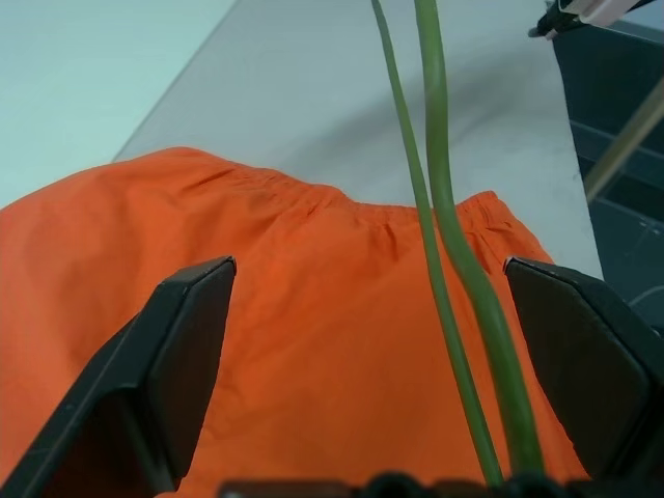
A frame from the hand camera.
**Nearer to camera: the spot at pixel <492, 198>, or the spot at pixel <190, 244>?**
The spot at pixel <190, 244>

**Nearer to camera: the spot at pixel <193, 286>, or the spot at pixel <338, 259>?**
The spot at pixel <193, 286>

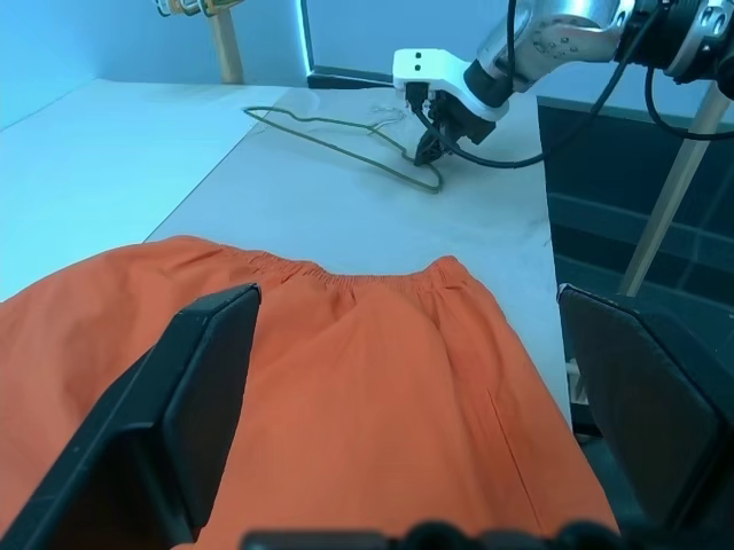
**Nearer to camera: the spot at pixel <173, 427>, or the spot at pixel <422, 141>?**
The spot at pixel <173, 427>

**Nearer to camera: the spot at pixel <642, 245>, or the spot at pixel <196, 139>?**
The spot at pixel <196, 139>

